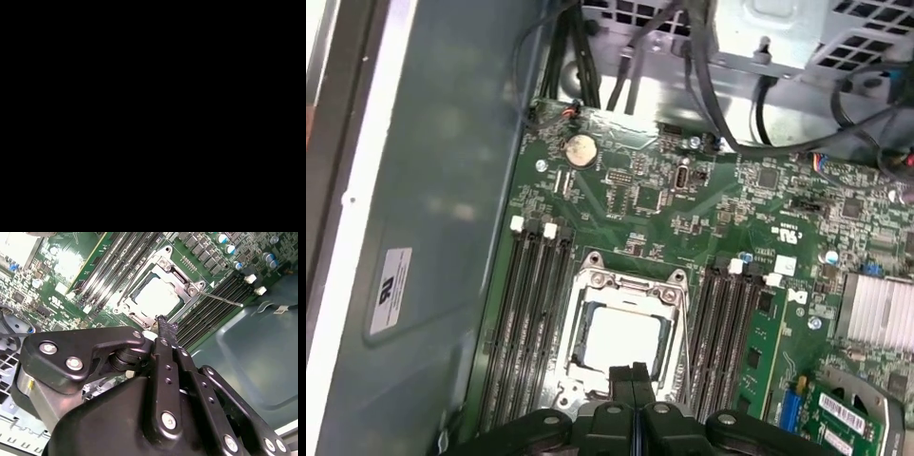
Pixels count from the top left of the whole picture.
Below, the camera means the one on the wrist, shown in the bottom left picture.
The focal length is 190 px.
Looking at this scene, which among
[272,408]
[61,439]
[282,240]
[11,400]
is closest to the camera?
[61,439]

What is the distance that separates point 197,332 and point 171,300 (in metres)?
0.061

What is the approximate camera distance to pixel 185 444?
6.5cm

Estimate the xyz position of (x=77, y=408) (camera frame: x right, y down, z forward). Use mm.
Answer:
(-23, 22, 61)

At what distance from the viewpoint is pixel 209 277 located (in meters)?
0.213

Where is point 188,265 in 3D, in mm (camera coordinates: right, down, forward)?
(45, -87, 206)

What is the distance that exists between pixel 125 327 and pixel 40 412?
6.2 centimetres

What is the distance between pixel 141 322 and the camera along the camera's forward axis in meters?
0.238

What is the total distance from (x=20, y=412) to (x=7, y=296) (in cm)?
14.3

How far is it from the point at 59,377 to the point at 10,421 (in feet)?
0.765

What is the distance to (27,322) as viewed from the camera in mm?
246

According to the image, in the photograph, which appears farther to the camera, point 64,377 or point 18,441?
point 18,441

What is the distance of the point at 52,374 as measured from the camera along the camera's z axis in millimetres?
65

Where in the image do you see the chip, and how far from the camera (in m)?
[158,295], 0.217 m

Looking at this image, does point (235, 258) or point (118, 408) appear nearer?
point (118, 408)

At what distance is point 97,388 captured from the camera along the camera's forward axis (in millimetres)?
327

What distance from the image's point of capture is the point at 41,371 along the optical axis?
6.6 centimetres

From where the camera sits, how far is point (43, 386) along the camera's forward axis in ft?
0.224
